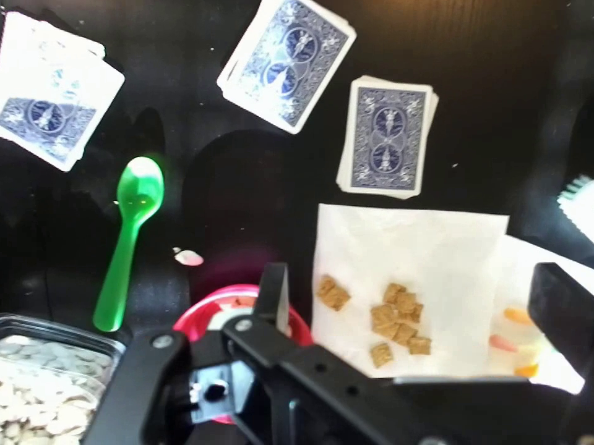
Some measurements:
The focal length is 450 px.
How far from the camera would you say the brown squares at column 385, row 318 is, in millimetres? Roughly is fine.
405 millimetres
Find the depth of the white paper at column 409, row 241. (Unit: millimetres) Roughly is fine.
386 millimetres
